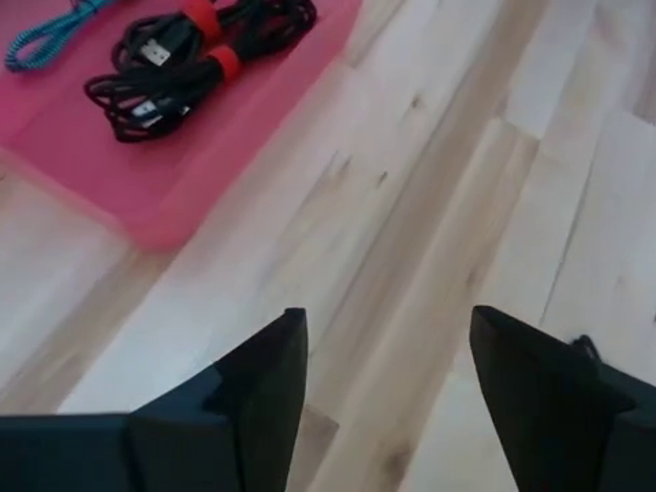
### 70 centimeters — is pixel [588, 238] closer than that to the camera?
Yes

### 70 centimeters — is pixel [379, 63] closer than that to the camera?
Yes

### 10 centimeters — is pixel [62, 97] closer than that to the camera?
No

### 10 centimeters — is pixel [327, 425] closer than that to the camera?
No

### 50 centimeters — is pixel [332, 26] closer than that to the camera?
Yes

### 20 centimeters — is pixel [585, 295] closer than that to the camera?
No

